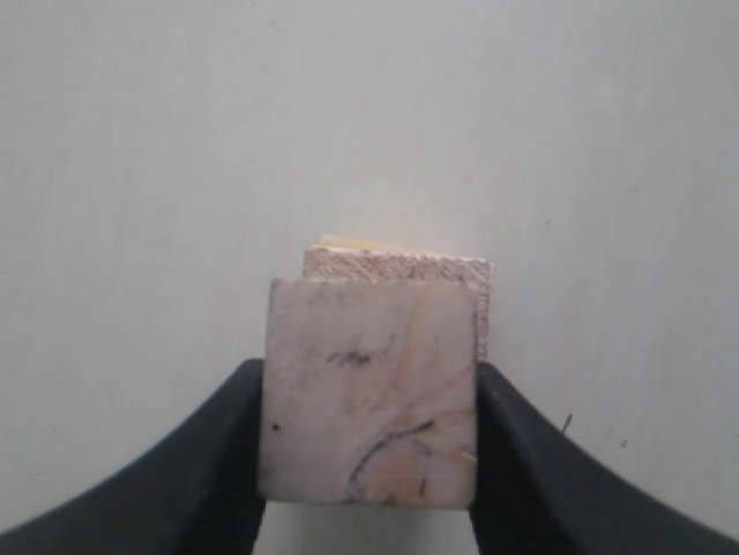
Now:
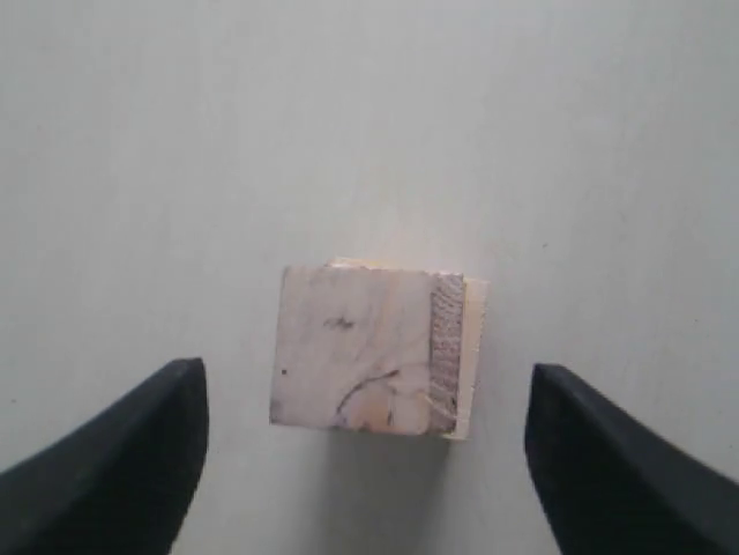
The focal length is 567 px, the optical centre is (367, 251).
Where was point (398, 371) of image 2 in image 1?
[433, 423]
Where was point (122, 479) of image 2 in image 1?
on the gripper
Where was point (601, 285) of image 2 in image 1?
[601, 271]
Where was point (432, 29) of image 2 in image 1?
out of view
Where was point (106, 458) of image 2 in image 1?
on the gripper
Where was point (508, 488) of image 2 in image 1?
hidden
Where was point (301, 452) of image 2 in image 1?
hidden
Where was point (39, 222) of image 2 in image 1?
out of view
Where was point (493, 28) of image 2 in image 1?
out of view
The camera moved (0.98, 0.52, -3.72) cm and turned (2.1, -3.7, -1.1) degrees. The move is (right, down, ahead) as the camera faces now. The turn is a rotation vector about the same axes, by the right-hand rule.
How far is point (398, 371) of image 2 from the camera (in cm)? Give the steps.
Same point in image 1: (433, 423)
Lens distortion: small
With the camera's turn undone = (433, 423) rotated by (-2.1, 3.7, 1.1) degrees = (468, 449)
Shift in y = 449 - 371 = 78 px
Pixels from centre = 449 - 251 = 198 px
Depth = (focal length * move down - pixels from centre * move ahead) / shift = (567 * 0.52 - 198 * (-3.72)) / 78 = (294.84 - (-736.56)) / 78 = 1031.4 / 78 = 13.2 cm
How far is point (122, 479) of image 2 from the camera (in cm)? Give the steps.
Same point in image 1: it moves with the camera, so can't triangulate
Depth by eye ~ 8.2 cm
